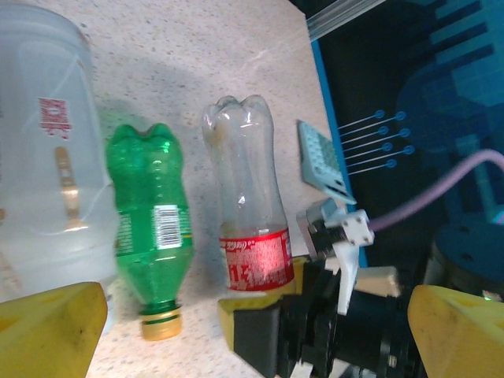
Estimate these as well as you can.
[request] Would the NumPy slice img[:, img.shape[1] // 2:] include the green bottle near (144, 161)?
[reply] no
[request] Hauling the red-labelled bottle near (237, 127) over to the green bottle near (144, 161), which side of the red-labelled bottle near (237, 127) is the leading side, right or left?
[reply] left
